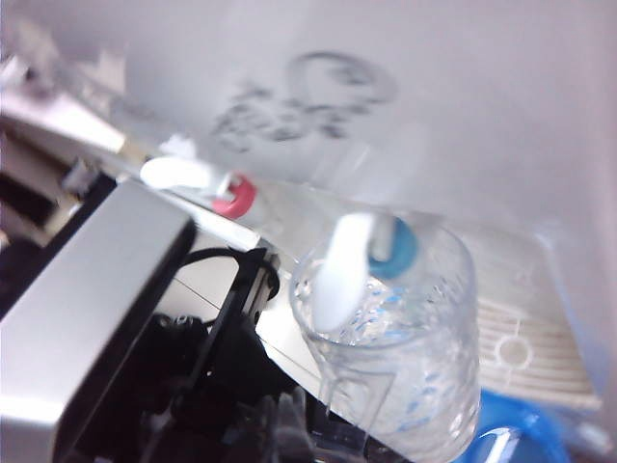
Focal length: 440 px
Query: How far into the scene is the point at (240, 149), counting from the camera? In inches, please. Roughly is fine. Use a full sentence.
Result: From the viewpoint of this photo, the point at (240, 149) is 6 inches away.
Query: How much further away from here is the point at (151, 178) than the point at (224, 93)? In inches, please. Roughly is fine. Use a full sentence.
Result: Along the optical axis, the point at (151, 178) is offset behind the point at (224, 93) by 5 inches.
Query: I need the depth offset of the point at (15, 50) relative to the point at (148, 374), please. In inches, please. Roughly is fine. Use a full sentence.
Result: The range offset of the point at (15, 50) beyond the point at (148, 374) is 1 inch.
